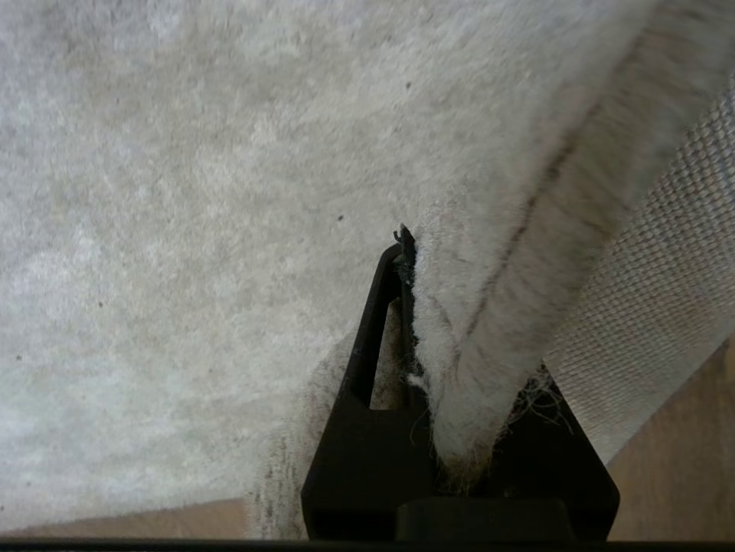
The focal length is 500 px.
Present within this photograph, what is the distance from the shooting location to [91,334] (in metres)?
0.394

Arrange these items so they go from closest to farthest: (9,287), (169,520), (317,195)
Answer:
(317,195), (9,287), (169,520)

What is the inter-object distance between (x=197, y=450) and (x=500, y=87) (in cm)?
39.8

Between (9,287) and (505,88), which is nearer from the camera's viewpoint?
(505,88)

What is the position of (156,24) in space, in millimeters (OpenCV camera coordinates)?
(-109, -129, 261)

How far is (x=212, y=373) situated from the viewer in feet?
1.315

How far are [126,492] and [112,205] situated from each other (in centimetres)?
33.5

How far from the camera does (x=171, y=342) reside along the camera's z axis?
15.25 inches

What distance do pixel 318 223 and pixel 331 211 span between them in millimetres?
13

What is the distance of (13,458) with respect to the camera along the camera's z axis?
50.6 centimetres

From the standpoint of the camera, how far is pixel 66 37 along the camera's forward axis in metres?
0.271

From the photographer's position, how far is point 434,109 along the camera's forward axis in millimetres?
266

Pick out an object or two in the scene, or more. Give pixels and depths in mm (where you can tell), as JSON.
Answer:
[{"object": "woven underside", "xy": [727, 222]}, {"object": "mottled grey-beige rug", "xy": [129, 229], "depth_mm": 335}]

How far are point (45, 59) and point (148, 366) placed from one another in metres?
0.230

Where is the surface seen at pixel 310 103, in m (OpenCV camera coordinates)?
(-0.031, -0.094, 0.273)

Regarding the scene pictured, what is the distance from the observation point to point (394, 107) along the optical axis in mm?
269

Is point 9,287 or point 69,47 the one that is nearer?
point 69,47

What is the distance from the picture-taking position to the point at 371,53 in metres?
0.254
